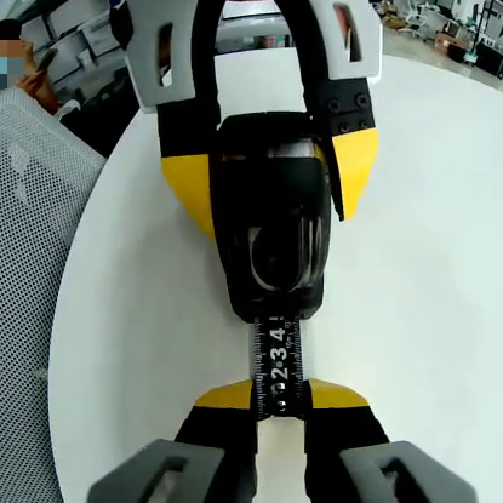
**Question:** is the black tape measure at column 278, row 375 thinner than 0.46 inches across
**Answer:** Nope.

